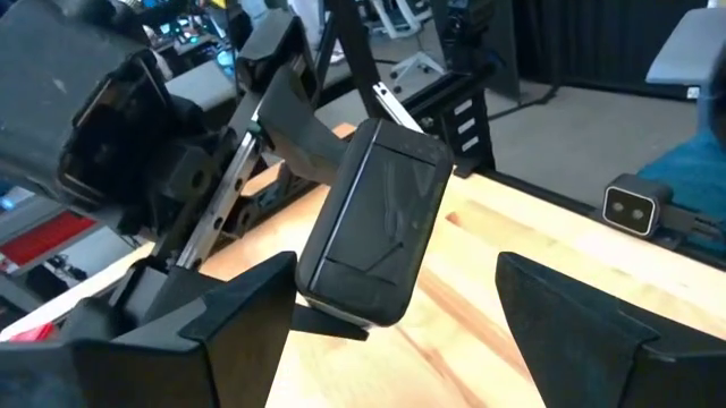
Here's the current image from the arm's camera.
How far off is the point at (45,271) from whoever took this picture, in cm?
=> The camera is 212.6 cm from the point at (45,271).
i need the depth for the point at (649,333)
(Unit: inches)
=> 2.4 in, roughly.
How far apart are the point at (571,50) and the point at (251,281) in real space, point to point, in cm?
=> About 239.8 cm.
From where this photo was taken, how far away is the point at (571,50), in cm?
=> That's 199.5 cm.
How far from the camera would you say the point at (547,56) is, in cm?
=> The camera is 213.4 cm from the point at (547,56).
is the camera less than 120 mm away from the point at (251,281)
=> Yes.
